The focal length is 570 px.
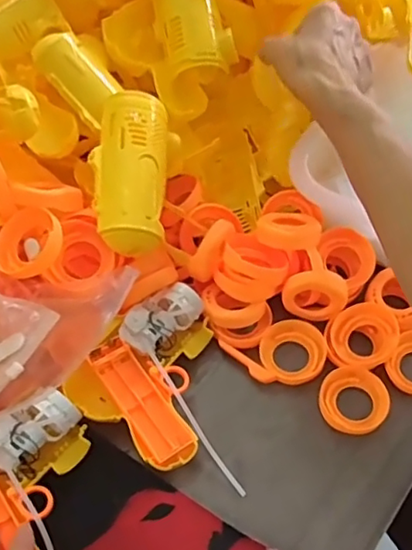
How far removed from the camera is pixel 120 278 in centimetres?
47.3

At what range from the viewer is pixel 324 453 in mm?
453

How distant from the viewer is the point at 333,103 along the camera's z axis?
0.40 meters

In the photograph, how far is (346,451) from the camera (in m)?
0.45

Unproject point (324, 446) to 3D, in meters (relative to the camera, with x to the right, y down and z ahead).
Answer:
(0.100, 0.145, 0.456)

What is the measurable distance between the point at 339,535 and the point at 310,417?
102mm

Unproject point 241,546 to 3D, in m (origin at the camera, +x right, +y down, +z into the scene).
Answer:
(0.027, 0.202, 0.398)

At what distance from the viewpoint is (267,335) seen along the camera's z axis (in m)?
0.51

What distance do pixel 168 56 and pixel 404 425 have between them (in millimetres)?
399

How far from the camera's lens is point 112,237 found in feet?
1.56

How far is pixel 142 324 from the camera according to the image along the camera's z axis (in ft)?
1.59

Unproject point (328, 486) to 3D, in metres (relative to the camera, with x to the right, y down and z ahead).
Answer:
(0.100, 0.171, 0.435)

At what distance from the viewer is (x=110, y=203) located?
0.47m

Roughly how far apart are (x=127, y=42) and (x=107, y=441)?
384 mm

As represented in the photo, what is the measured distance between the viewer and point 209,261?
510 mm
